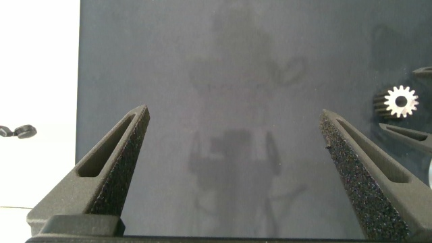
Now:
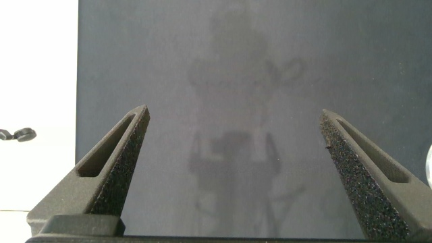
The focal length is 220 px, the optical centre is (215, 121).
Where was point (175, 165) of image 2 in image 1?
[175, 167]
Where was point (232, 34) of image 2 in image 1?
[235, 36]
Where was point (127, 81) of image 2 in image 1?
[129, 82]
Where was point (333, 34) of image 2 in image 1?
[337, 37]
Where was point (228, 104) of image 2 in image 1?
[230, 107]
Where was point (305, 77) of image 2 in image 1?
[308, 81]
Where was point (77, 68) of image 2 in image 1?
[78, 68]
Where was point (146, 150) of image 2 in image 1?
[147, 152]
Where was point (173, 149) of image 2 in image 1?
[174, 152]
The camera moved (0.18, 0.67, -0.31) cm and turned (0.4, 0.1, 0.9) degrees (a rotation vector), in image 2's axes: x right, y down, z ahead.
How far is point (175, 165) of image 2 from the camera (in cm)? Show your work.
Match in image 1: (175, 167)
Lens distortion: small
Without the rotation = (175, 167) rotated by (-0.4, -0.1, -0.9) degrees = (175, 169)
Shift in y = 169 - 165 = 4 px, too small to triangulate
Depth by eye ≈ 34.3 cm
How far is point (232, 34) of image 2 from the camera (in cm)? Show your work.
Match in image 1: (235, 36)
Lens distortion: small
Without the rotation = (235, 36) rotated by (-0.4, -0.1, -0.9) degrees = (233, 37)
Shift in y = 37 - 34 = 3 px, too small to triangulate
Depth by eye ≈ 34.2 cm
